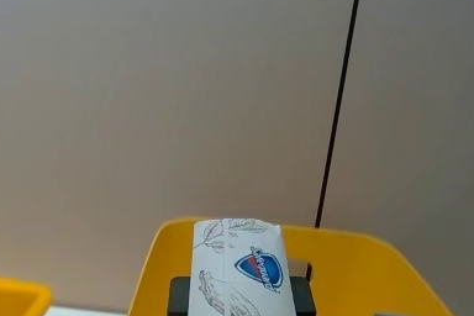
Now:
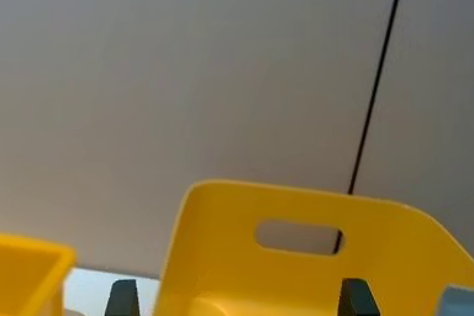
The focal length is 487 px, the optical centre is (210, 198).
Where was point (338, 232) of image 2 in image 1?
[308, 265]
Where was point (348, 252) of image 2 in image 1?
[317, 282]
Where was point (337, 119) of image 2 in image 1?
[300, 157]
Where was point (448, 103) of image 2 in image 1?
[403, 139]
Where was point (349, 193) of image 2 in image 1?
[317, 226]
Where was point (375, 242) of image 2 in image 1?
[343, 273]
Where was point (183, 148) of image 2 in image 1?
[156, 188]
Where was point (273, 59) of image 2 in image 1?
[237, 104]
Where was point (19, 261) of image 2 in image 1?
out of view
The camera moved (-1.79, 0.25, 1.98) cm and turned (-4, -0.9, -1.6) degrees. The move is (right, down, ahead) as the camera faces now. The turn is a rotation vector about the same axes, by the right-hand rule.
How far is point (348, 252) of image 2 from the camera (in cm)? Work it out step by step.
Same point in image 1: (317, 282)
Lens distortion: small
Corrected for the turn = (317, 282) rotated by (4, 0.9, 1.6) degrees = (322, 251)
Parallax in x = 322 - 348 = -26 px
Pixels from centre = 322 - 210 = 112 px
Depth = (focal length * move right - pixels from centre * move ahead) / parallax = (487 * (-1.79) - 112 * 1.98) / (-26) = (-871.73 - 221.76) / (-26) = -1093.49 / (-26) = 42.1 cm
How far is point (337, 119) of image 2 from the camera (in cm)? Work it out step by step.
Same point in image 1: (300, 157)
Lens distortion: small
Corrected for the turn = (300, 157) rotated by (4, 0.9, 1.6) degrees = (310, 125)
Parallax in x = 310 - 337 = -27 px
Pixels from centre = 310 - 210 = 100 px
Depth = (focal length * move right - pixels from centre * move ahead) / parallax = (487 * (-1.79) - 100 * 1.98) / (-27) = (-871.73 - 198) / (-27) = -1069.73 / (-27) = 39.6 cm
